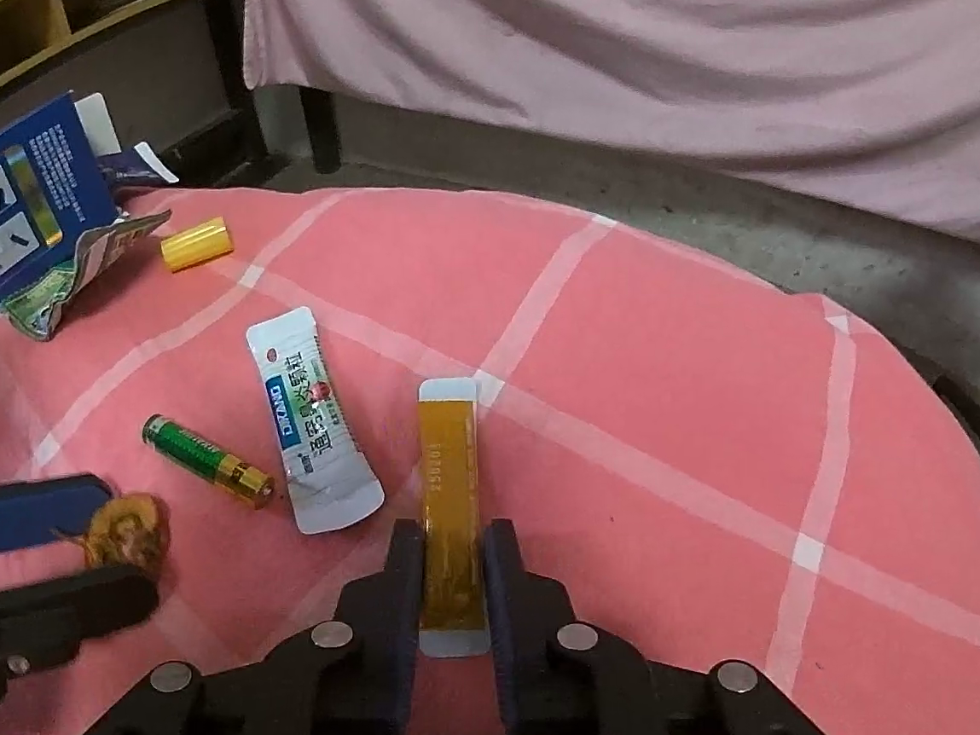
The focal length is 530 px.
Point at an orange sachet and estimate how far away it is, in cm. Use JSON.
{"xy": [449, 479], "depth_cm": 12.4}
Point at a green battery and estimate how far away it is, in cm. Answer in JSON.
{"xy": [208, 460], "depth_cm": 12.6}
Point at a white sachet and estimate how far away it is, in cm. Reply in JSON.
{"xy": [315, 419], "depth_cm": 14.1}
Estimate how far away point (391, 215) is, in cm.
20.1
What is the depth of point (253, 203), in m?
0.221
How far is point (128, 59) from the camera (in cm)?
83.6
